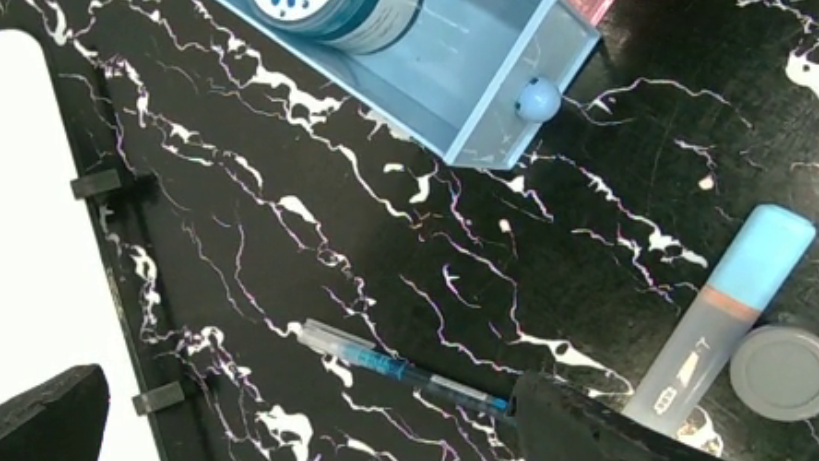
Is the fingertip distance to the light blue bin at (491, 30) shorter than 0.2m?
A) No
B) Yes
A
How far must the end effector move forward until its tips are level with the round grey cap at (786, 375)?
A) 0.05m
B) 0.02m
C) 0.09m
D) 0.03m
A
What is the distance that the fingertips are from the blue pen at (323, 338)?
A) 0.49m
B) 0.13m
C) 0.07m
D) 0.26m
D
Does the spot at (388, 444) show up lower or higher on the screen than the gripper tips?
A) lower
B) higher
A
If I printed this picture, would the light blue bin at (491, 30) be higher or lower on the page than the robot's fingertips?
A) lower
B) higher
B
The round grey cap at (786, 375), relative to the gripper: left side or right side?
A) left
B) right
B
